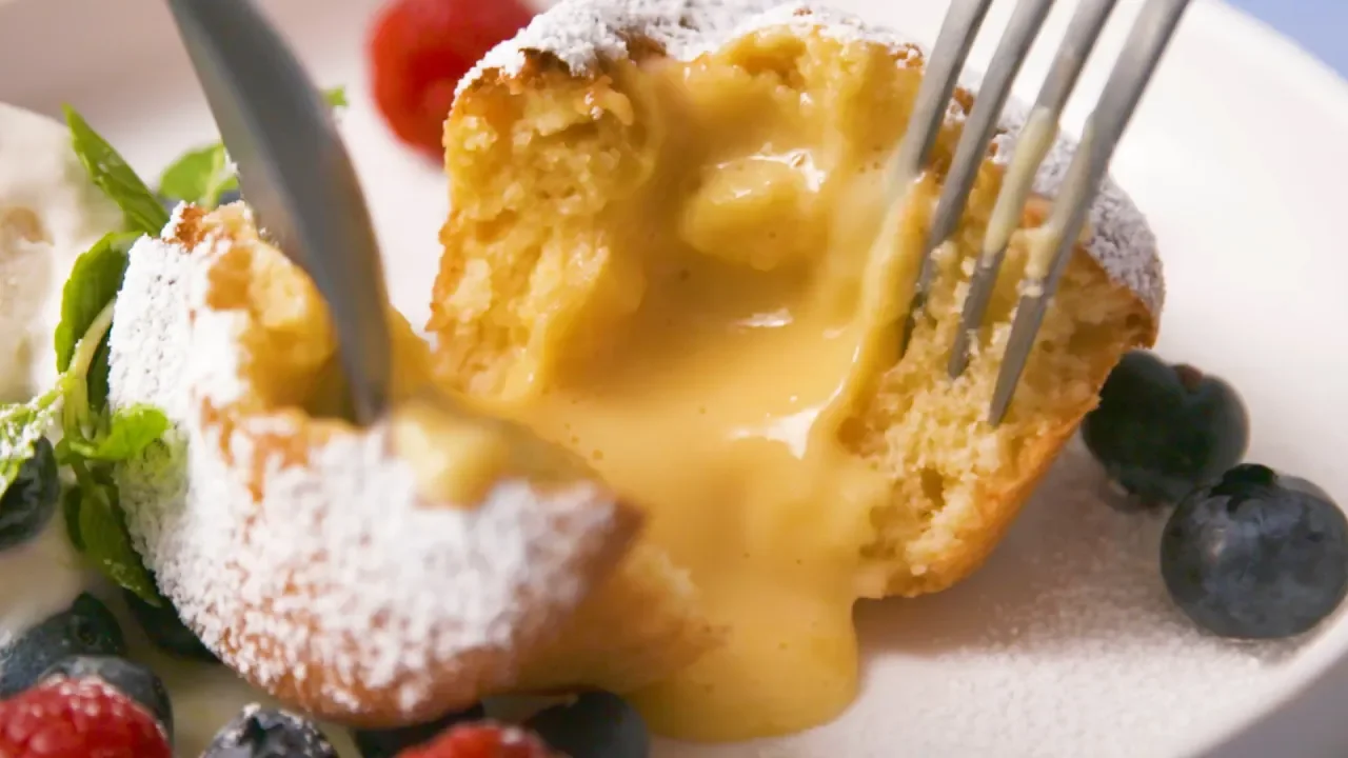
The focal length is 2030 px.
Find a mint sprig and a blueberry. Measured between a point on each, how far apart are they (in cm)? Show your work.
Mint sprig: pixel (90, 355), depth ≈ 17.5 cm
Blueberry: pixel (1165, 427), depth ≈ 17.8 cm
Offset in the image plane ≈ 9.4 cm
Depth offset = 17.8 - 17.5 = 0.3 cm
Straight-line distance = √(offset in the image plane² + depth offset²) = √(9.4² + 0.3²) = 9.4 cm
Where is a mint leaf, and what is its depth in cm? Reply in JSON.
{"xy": [91, 291], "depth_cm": 18.1}
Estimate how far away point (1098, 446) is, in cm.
18.2
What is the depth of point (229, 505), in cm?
15.6
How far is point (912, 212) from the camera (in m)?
0.171
